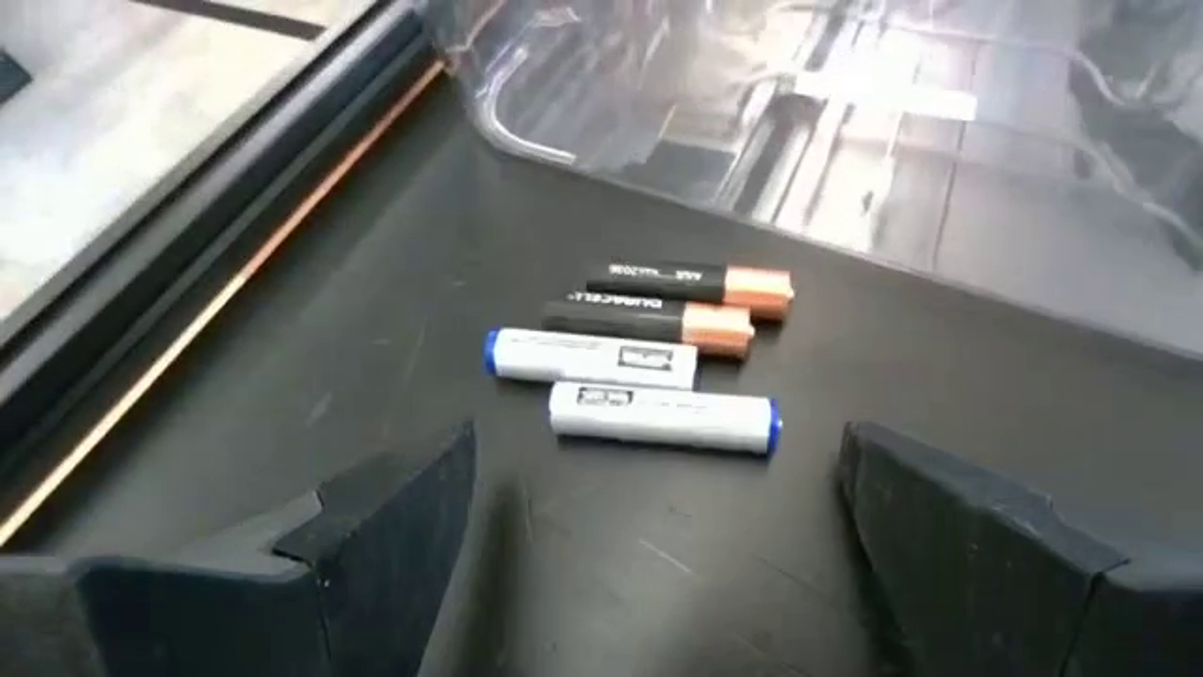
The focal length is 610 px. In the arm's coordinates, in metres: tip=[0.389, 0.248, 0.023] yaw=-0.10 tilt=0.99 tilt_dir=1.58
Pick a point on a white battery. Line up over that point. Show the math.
White battery: pixel (532, 356)
Going straight down, the gripper lands at: (668, 478)
Gap right in the image ≈ -0.026 m
Gap up in the image ≈ 0.023 m
Image right, in the arm's axes = (cos(yaw), sin(yaw)) = (cos(-0.10), sin(-0.10)) = (0.995, -0.100)
Image up, in the arm's axes = (-sin(yaw), cos(yaw)) = (0.100, 0.995)
Move = gap right × image right + gap up × image up = -0.026 × (0.995, -0.100) + 0.023 × (0.100, 0.995) = (-0.024, 0.025) m
New position = tip + move = (0.389, 0.248) + (-0.024, 0.025) = (0.365, 0.273) m
Distance to move = √((-0.024)² + 0.025²) = 0.035 m
Already lined up (within 0.02 m)? 0.035 ≥ 0.02, so no
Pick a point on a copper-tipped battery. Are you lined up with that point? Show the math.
Copper-tipped battery: pixel (749, 288)
Going straight down, the gripper lands at: (668, 478)
Gap right in the image ≈ 0.019 m
Gap up in the image ≈ 0.037 m
Image right, in the arm's axes = (cos(yaw), sin(yaw)) = (cos(-0.10), sin(-0.10)) = (0.995, -0.100)
Image up, in the arm's axes = (-sin(yaw), cos(yaw)) = (0.100, 0.995)
Move = gap right × image right + gap up × image up = 0.019 × (0.995, -0.100) + 0.037 × (0.100, 0.995) = (0.023, 0.035) m
New position = tip + move = (0.389, 0.248) + (0.023, 0.035) = (0.412, 0.283) m
Distance to move = √(0.023² + 0.035²) = 0.042 m
Lined up (within 0.02 m)? 0.042 ≥ 0.02, so no
